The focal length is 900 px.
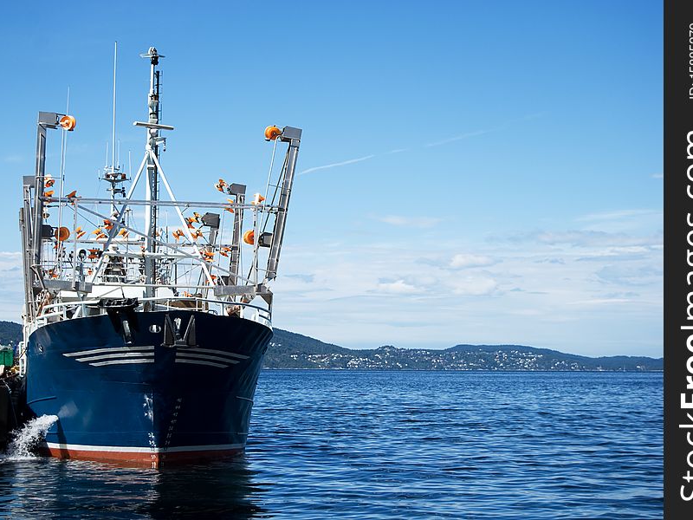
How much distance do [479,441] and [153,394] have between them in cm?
1803

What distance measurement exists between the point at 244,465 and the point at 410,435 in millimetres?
14793

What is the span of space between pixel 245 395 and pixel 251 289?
3648mm

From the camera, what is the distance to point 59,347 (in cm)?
2947

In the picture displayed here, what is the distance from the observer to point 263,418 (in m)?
56.4

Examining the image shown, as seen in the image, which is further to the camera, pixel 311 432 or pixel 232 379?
pixel 311 432

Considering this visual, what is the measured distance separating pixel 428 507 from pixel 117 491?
27.7 ft

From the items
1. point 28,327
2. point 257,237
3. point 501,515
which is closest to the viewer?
point 501,515

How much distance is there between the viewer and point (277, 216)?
115ft

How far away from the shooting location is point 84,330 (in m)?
28.3

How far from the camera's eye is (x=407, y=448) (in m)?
37.4

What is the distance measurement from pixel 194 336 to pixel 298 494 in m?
5.67

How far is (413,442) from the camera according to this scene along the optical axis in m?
40.1

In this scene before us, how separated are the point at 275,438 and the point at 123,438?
14.6 metres

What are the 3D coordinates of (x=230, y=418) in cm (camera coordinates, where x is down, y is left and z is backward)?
(532, 389, -3031)

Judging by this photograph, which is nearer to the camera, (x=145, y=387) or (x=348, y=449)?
(x=145, y=387)

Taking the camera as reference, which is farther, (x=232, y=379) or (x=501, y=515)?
(x=232, y=379)

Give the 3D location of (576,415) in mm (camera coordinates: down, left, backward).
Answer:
(10401, -15382, -60243)

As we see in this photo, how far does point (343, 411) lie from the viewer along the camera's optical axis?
64813mm

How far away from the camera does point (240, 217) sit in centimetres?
3766

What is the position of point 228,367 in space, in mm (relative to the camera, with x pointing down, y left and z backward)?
(3435, 3797, -28924)

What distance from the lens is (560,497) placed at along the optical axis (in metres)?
24.9

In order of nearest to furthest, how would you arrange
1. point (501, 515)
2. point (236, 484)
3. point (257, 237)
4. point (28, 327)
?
point (501, 515) → point (236, 484) → point (257, 237) → point (28, 327)
